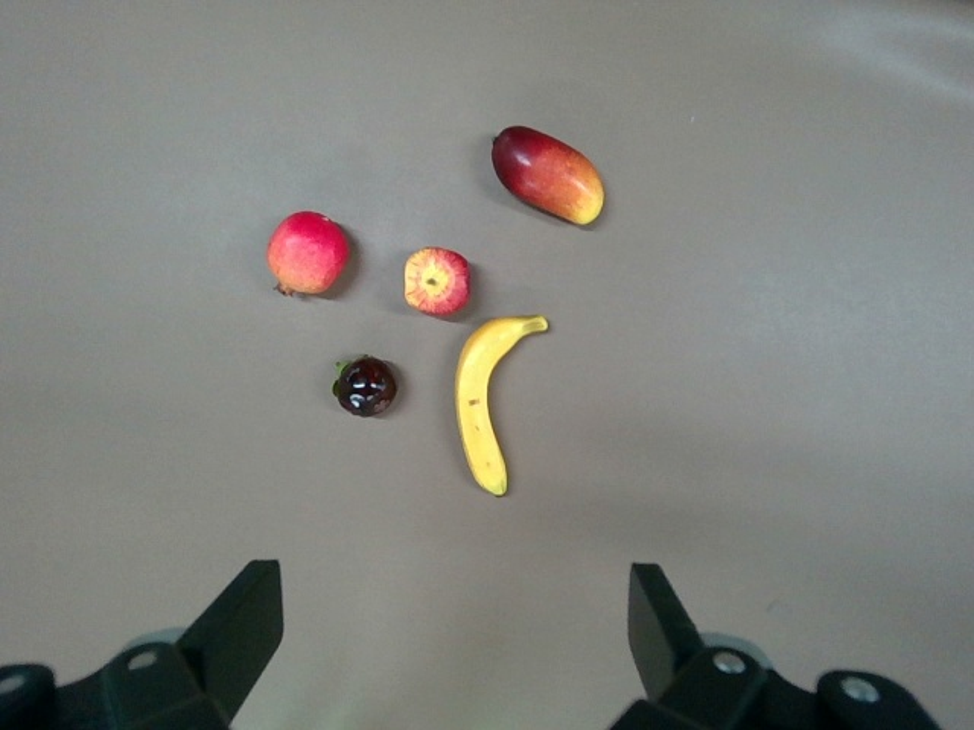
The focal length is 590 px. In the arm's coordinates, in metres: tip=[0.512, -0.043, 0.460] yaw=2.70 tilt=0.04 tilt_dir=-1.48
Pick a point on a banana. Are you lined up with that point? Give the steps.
Banana: at (492, 341)
Going straight down, the gripper lands at: (491, 404)
Error right in the picture ≈ 0.003 m
Error up in the picture ≈ 0.068 m
Picture right, in the arm's axes = (cos(yaw), sin(yaw)) = (cos(2.70), sin(2.70)) = (-0.904, 0.427)
Picture up, in the arm's axes = (-sin(yaw), cos(yaw)) = (-0.427, -0.904)
Move = error right * picture right + error up * picture up = 0.003 * (-0.904, 0.427) + 0.068 * (-0.427, -0.904) = (-0.032, -0.060) m
New position = tip + move = (0.512, -0.043) + (-0.032, -0.060) = (0.480, -0.103) m
Length of the move = sqrt((-0.032)^2 + (-0.060)^2) = 0.068 m
Lined up (within 0.02 m)? 0.068 >= 0.02, so no
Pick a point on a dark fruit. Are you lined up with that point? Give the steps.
Dark fruit: at (362, 388)
Going straight down, the gripper lands at: (491, 404)
Error right in the picture ≈ -0.125 m
Error up in the picture ≈ 0.023 m
Picture right, in the arm's axes = (cos(yaw), sin(yaw)) = (cos(2.70), sin(2.70)) = (-0.904, 0.427)
Picture up, in the arm's axes = (-sin(yaw), cos(yaw)) = (-0.427, -0.904)
Move = error right * picture right + error up * picture up = -0.125 * (-0.904, 0.427) + 0.023 * (-0.427, -0.904) = (0.103, -0.074) m
New position = tip + move = (0.512, -0.043) + (0.103, -0.074) = (0.615, -0.117) m
Length of the move = sqrt(0.103^2 + (-0.074)^2) = 0.127 m
Lined up (within 0.02 m)? 0.127 >= 0.02, so no
